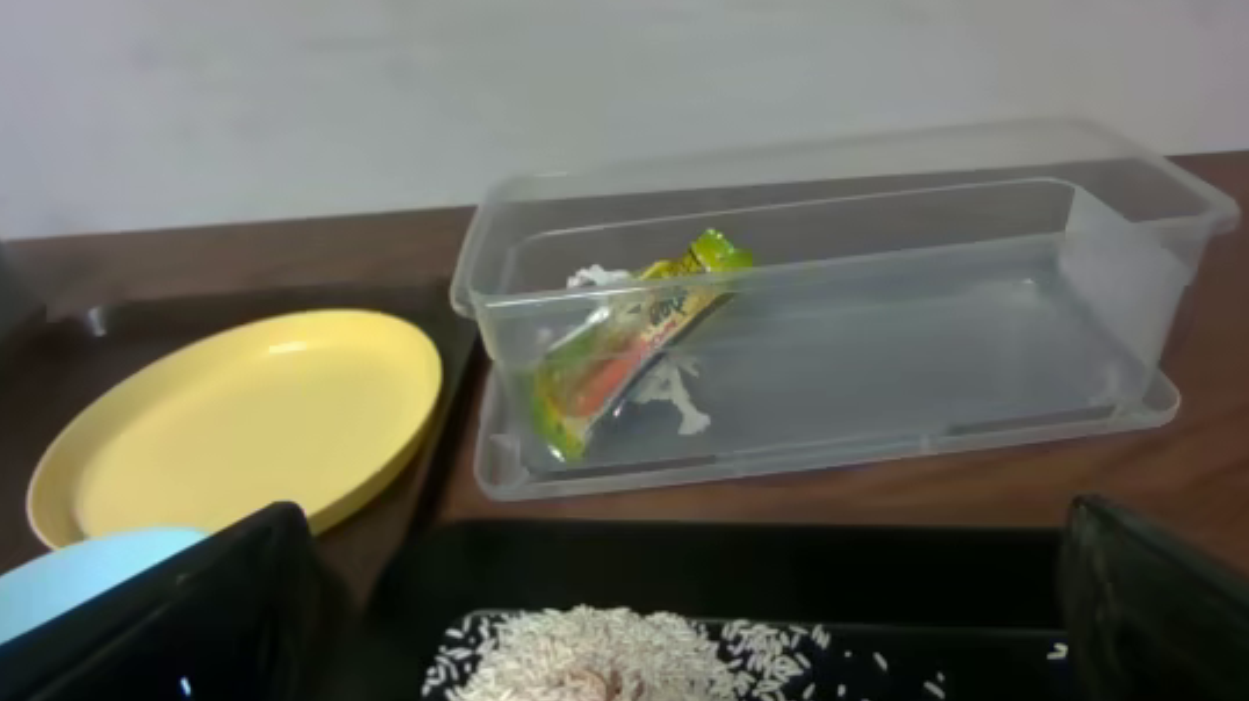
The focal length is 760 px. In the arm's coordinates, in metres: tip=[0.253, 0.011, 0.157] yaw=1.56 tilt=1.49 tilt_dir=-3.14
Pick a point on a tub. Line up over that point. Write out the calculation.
Tub: pixel (1096, 247)
Going straight down, the gripper lands: below the image
Offset right in the image ~ 0.198 m
Offset up in the image ~ 0.275 m
Image right, in the arm's axes = (cos(yaw), sin(yaw)) = (cos(1.56), sin(1.56)) = (0.011, 1.000)
Image up, in the arm's axes = (-sin(yaw), cos(yaw)) = (-1.000, 0.011)
Move = offset right * image right + offset up * image up = 0.198 * (0.011, 1.000) + 0.275 * (-1.000, 0.011) = (-0.273, 0.201) m
Goal = tip + move = (0.253, 0.011) + (-0.273, 0.201) = (-0.020, 0.212) m
Distance to move = sqrt((-0.273)**2 + 0.201**2) = 0.339 m
Lined up before the move (within 0.02 m)? 0.339 >= 0.02, so no
